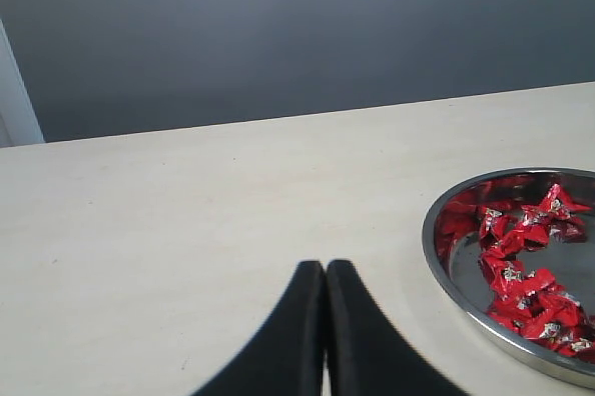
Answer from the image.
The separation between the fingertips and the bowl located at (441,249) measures 316mm.
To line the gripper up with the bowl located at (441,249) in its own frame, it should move 102mm right and 140mm down.
